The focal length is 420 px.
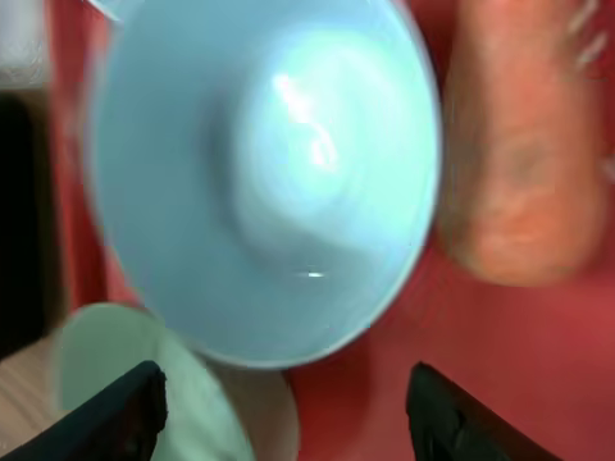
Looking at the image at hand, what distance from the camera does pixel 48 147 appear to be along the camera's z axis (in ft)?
0.796

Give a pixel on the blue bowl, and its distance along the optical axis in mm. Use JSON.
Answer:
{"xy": [263, 179], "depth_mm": 161}

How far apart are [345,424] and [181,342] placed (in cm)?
7.6

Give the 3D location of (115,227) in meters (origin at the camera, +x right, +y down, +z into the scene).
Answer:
(-0.071, -0.001, 0.150)

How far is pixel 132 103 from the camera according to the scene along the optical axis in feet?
0.469

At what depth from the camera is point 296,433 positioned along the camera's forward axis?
6.58 inches

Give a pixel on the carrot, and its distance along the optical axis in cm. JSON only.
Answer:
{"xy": [519, 154], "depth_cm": 9.7}

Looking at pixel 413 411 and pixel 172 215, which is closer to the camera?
pixel 413 411

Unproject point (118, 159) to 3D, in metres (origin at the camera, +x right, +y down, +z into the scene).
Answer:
(-0.069, -0.026, 0.148)

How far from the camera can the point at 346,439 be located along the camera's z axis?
17.1 centimetres

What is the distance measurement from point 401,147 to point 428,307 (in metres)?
0.057

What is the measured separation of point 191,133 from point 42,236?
0.167 metres

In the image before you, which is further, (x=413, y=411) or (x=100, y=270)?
(x=100, y=270)

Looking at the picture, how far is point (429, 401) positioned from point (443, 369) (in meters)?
0.070

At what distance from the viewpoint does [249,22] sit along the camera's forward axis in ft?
0.430

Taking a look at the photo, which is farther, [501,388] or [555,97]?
[501,388]

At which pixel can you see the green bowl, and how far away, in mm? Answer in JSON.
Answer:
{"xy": [106, 348], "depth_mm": 174}

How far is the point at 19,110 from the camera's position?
237 mm

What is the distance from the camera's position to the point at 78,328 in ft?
0.561

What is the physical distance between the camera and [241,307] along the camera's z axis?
0.492ft
